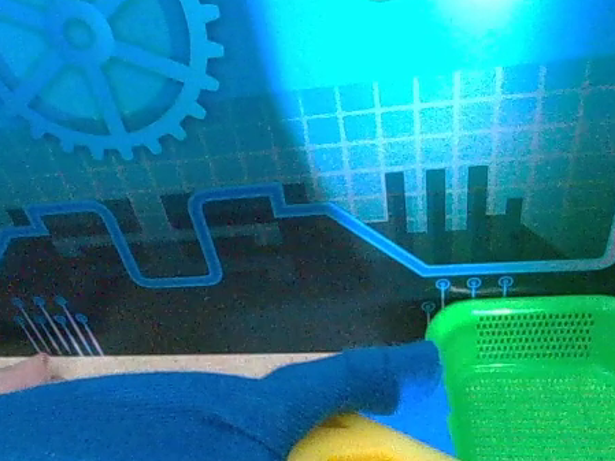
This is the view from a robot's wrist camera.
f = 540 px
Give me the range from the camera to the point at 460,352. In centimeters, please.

About 68.7 centimeters.

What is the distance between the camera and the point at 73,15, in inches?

Looks like 19.6 inches.

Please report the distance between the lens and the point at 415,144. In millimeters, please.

Roughly 556 millimeters from the viewpoint.

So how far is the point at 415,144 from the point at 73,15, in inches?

Approximately 14.2 inches.

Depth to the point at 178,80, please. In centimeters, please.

53.3 centimeters or so.

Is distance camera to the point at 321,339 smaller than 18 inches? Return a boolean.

false

